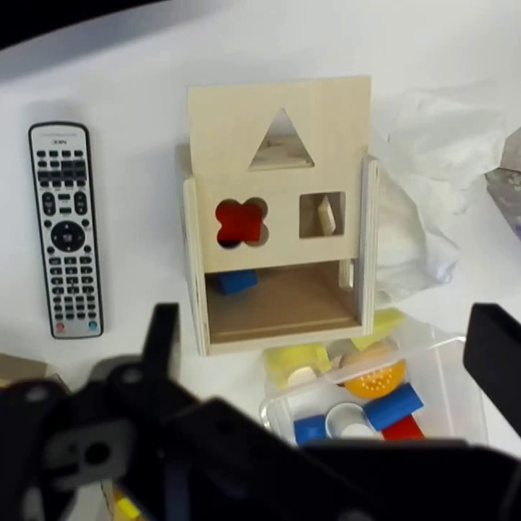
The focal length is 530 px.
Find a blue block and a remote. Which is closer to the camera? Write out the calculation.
Blue block: pixel (386, 409), depth ≈ 59.9 cm
Remote: pixel (58, 138), depth ≈ 45.4 cm
Comparison: 45.4 < 59.9
Closer: remote
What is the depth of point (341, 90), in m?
0.366
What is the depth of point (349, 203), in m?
0.399
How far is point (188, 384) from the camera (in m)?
0.583
